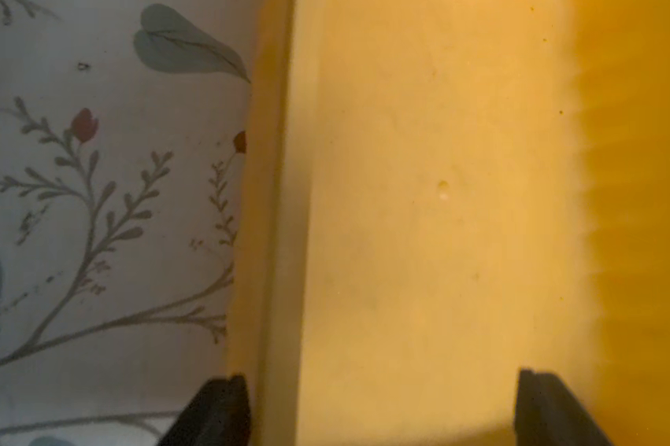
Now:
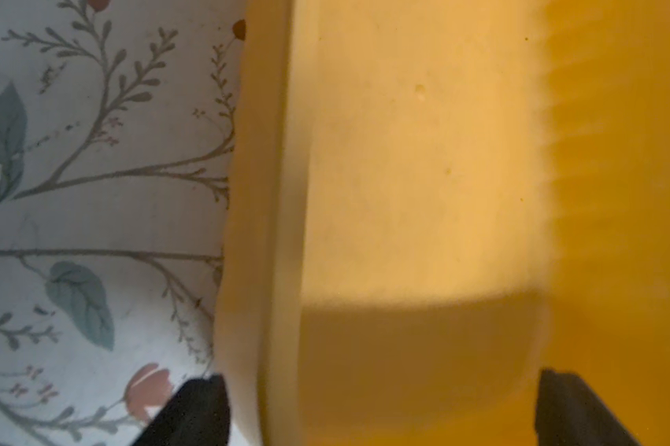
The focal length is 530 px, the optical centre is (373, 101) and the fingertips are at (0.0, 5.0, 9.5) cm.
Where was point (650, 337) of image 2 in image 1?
out of view
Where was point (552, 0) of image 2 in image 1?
[588, 69]
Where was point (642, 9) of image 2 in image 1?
out of view
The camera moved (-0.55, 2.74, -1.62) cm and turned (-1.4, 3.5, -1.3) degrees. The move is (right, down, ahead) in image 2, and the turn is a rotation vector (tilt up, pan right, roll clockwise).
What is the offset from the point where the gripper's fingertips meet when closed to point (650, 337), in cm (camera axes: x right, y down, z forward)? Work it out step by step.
Match in image 1: out of view, so can't triangulate
Estimated depth ~ 18.7 cm
Right of the camera ~ 9.8 cm
Down from the camera ~ 7.8 cm
Offset = (right, down, depth) - fingertips = (9.8, 7.8, 18.7) - (0.0, 5.0, 9.5) = (9.8, 2.8, 9.2) cm
Between the fingers? no
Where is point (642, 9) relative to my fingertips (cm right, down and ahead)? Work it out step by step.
Match in image 1: out of view, so can't triangulate
Estimated depth ~ 21.3 cm
Right of the camera ~ 10.8 cm
Down from the camera ~ -3.4 cm
Offset = (right, down, depth) - fingertips = (10.8, -3.4, 21.3) - (0.0, 5.0, 9.5) = (10.8, -8.4, 11.8) cm
Between the fingers? no
